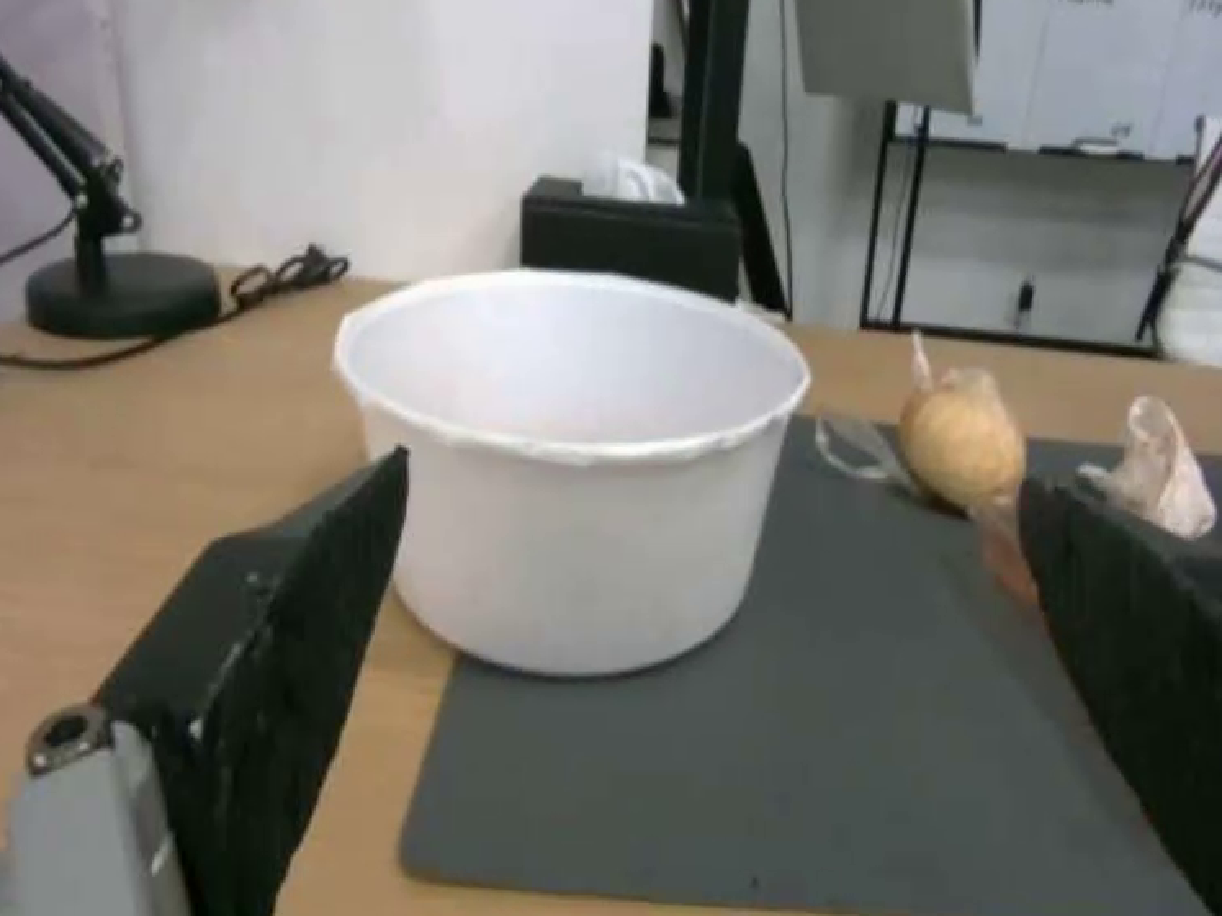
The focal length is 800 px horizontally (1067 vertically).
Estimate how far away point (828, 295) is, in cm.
311.9
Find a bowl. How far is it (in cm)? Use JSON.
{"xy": [571, 465], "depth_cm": 29.4}
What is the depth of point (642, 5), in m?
0.772
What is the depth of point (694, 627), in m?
0.359
